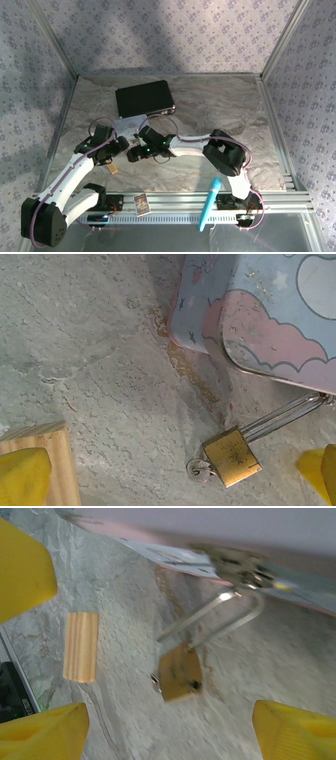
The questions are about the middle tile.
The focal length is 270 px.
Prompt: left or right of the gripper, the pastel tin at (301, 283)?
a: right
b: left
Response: a: right

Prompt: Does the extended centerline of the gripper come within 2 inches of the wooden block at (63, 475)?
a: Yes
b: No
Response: b: No

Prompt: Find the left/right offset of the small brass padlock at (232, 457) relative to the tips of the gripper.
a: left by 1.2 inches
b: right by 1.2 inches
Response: b: right by 1.2 inches

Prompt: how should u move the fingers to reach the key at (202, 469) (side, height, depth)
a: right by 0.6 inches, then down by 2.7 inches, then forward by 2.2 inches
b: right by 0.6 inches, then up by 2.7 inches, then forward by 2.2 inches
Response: a: right by 0.6 inches, then down by 2.7 inches, then forward by 2.2 inches

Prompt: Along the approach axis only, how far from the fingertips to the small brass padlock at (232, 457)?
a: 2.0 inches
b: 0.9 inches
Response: a: 2.0 inches

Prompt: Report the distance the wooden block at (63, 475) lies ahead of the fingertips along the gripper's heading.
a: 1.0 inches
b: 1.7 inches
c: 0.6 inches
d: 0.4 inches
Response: a: 1.0 inches

